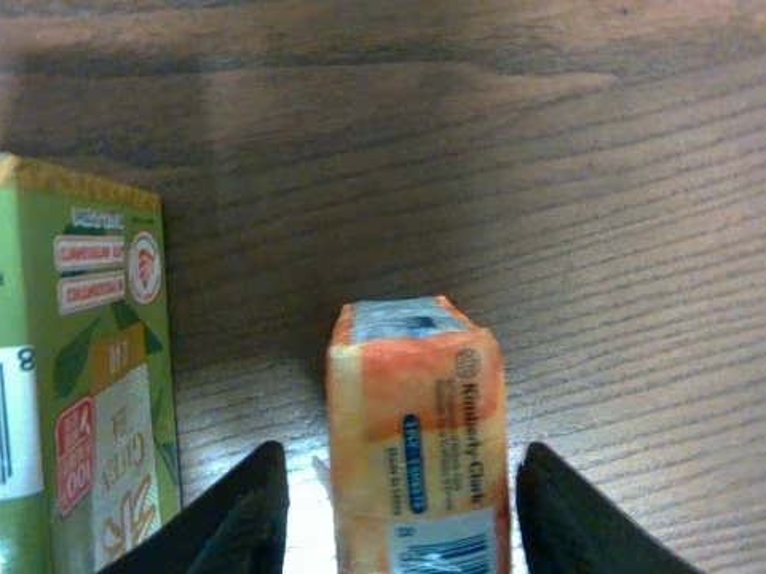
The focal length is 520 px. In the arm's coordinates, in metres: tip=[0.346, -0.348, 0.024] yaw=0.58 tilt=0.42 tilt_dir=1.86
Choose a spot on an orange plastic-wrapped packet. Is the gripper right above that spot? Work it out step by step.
Orange plastic-wrapped packet: pixel (417, 397)
Spot straight below the gripper: (392, 470)
Gap right in the picture ≈ 0.001 m
Gap up in the picture ≈ 0.020 m
Picture right, in the arm's axes = (cos(yaw), sin(yaw)) = (cos(0.58), sin(0.58)) = (0.836, 0.548)
Picture up, in the arm's axes = (-sin(yaw), cos(yaw)) = (-0.548, 0.836)
Move = gap right × picture right + gap up × picture up = 0.001 × (0.836, 0.548) + 0.020 × (-0.548, 0.836) = (-0.010, 0.017) m
New position = tip + move = (0.346, -0.348) + (-0.010, 0.017) = (0.336, -0.331) m
Length of the move = √((-0.010)² + 0.017²) = 0.01972 m
Lined up (within 0.02 m)? 0.01972 < 0.02, so yes
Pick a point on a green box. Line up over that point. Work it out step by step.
Green box: pixel (31, 444)
Spot straight below the gripper: (392, 470)
Gap right in the picture ≈ -0.047 m
Gap up in the picture ≈ 0.015 m
Picture right, in the arm's axes = (cos(yaw), sin(yaw)) = (cos(0.58), sin(0.58)) = (0.836, 0.548)
Picture up, in the arm's axes = (-sin(yaw), cos(yaw)) = (-0.548, 0.836)
Move = gap right × picture right + gap up × picture up = -0.047 × (0.836, 0.548) + 0.015 × (-0.548, 0.836) = (-0.048, -0.013) m
New position = tip + move = (0.346, -0.348) + (-0.048, -0.013) = (0.298, -0.361) m
Length of the move = √((-0.048)² + (-0.013)²) = 0.050 m
Lined up before moving (within 0.02 m)? 0.050 ≥ 0.02, so no
